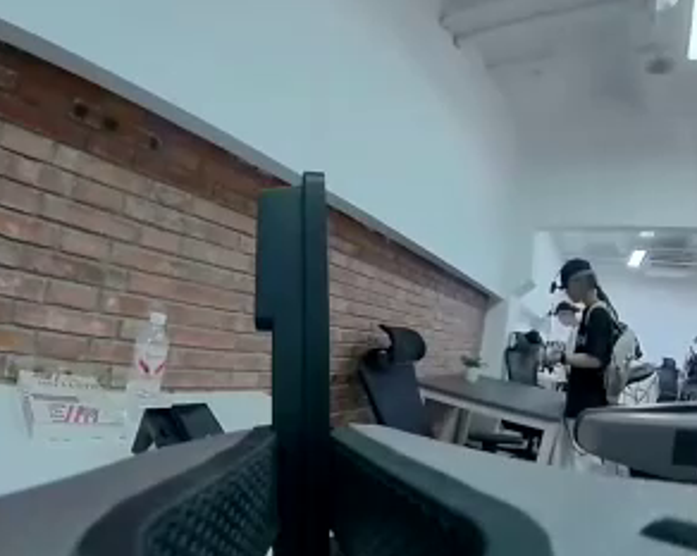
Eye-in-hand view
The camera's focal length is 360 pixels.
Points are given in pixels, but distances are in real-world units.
Prompt: How long would a straight line from point (430, 301) to point (223, 199) be?
Response: 152.6 centimetres

Prompt: What's the depth to point (430, 301)?
Response: 218.4 centimetres

Prompt: Length of the straight line joining point (189, 385) and point (1, 146)?
Response: 76.0 centimetres

Prompt: What is the distance between the camera and point (1, 146)?
Response: 50.7 centimetres

Prompt: Estimate depth: point (223, 199).
Response: 97.2 centimetres

